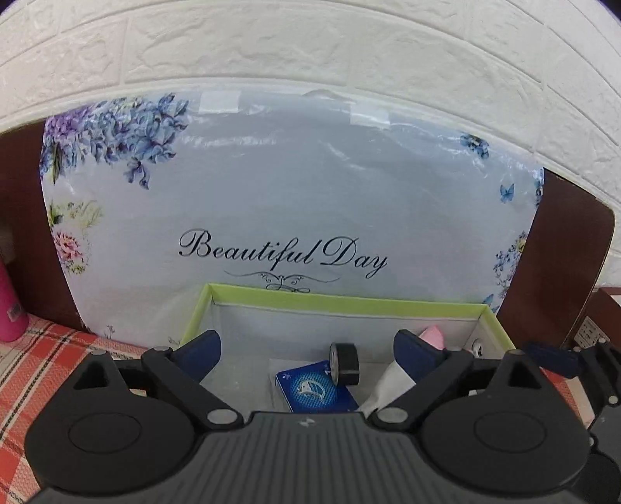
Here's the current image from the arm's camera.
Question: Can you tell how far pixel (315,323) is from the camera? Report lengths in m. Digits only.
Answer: 0.255

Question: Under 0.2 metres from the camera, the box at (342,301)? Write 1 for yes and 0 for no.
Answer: 0

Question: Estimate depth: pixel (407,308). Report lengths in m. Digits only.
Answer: 0.249

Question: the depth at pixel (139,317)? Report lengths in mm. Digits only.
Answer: 260

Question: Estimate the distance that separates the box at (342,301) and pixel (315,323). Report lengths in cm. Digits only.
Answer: 3.2

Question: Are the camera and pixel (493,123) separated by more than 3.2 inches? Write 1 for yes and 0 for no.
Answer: 1

